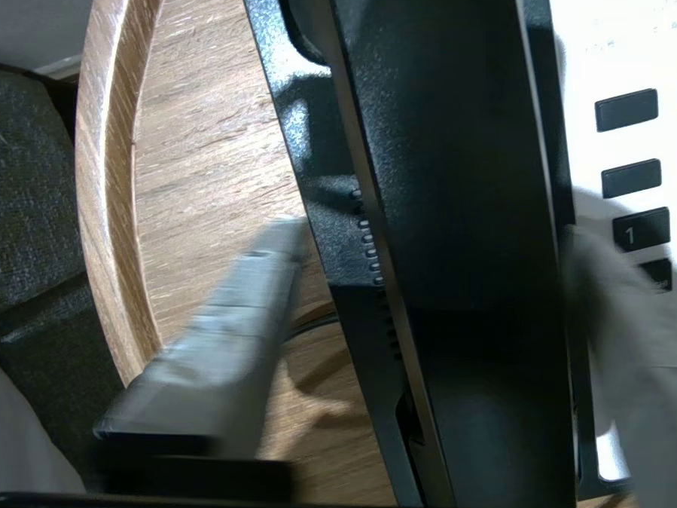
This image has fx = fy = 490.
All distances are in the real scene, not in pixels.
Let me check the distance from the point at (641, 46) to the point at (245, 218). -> 5.3 inches.
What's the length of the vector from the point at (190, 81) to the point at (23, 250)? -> 18.4 inches.
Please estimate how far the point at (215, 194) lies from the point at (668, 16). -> 5.9 inches.
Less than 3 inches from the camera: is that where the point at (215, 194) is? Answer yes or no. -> No.
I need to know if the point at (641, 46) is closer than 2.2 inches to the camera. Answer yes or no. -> No.
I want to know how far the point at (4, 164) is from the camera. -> 22.2 inches.
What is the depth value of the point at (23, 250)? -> 21.4 inches.
